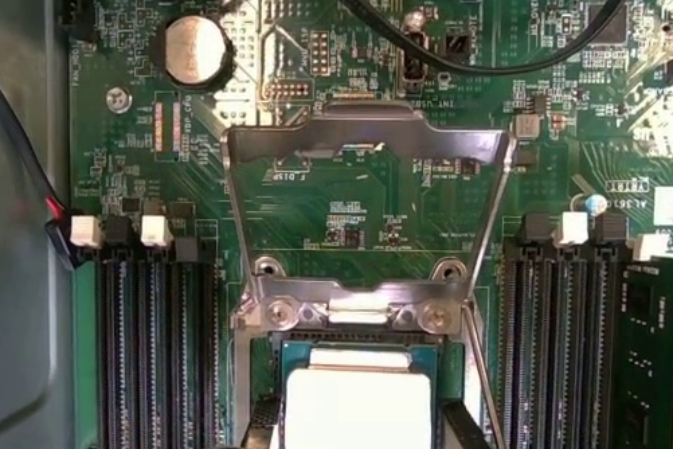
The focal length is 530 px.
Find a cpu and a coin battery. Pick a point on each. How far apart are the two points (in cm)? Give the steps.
Cpu: at (360, 437), depth ≈ 15.8 cm
Coin battery: at (196, 51), depth ≈ 15.8 cm
Offset in the image plane ≈ 12.6 cm
Depth offset = 15.8 - 15.8 = 0.0 cm
Straight-line distance = sqrt(offset in the image plane^2 + depth offset^2) = sqrt(12.6^2 + 0.0^2) = 12.6 cm
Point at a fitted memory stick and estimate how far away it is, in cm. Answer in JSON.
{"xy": [646, 371], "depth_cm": 14.0}
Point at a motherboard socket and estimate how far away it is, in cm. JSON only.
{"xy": [349, 320], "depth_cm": 15.9}
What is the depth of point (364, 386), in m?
0.16
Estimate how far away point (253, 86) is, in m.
0.16
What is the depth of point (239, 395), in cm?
16.6
